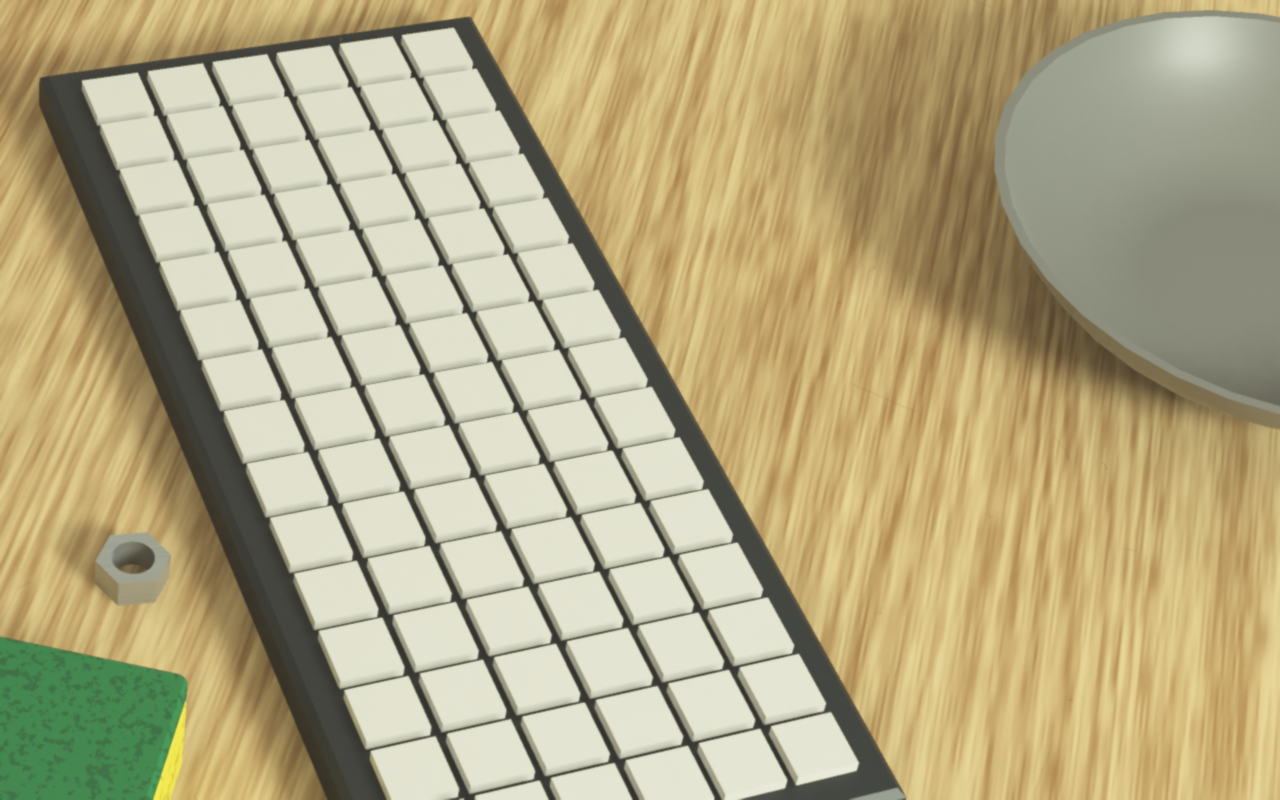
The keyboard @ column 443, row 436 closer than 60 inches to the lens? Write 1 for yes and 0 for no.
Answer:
1
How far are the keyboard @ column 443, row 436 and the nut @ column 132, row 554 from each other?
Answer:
~3.3 inches.
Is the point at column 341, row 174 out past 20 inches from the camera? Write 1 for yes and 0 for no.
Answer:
1
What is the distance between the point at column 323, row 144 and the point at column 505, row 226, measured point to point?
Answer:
~2.3 inches.
